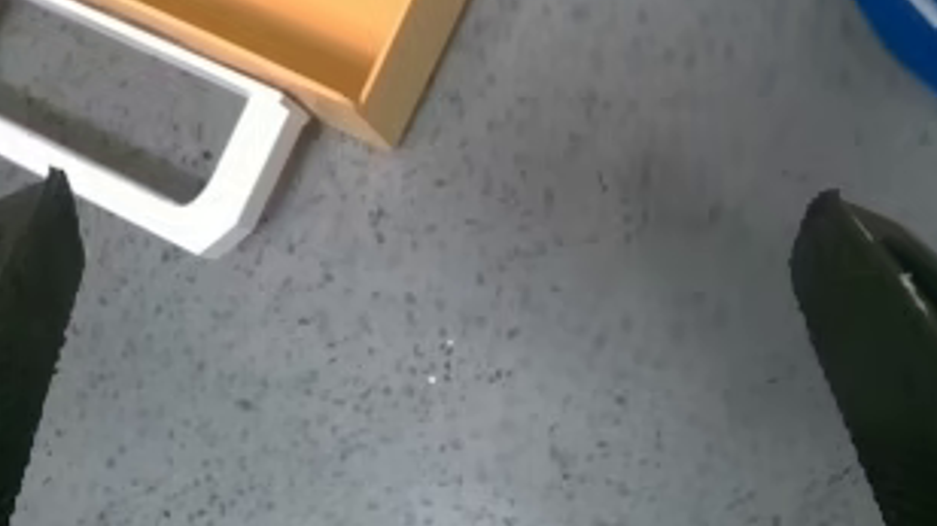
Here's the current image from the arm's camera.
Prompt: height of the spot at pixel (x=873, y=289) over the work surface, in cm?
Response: 20.9 centimeters

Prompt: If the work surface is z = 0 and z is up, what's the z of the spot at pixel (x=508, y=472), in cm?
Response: 0.0 centimeters

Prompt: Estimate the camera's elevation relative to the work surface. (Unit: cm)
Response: 32.5 centimeters

